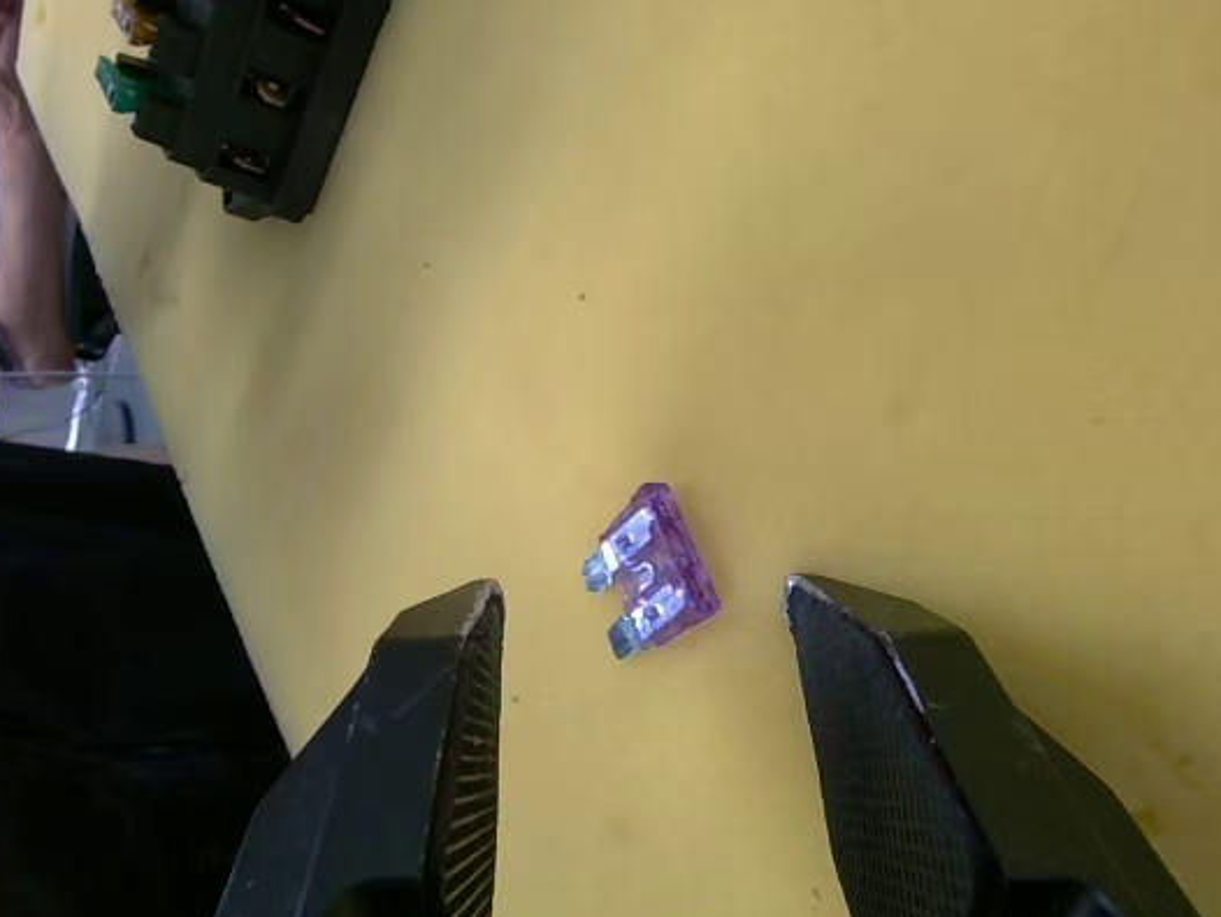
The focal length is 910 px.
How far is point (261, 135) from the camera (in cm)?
18.1
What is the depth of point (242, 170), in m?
0.186
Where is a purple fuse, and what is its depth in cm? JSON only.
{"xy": [651, 576], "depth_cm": 11.3}
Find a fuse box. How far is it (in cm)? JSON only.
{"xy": [256, 87], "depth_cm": 17.5}
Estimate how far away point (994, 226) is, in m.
0.089
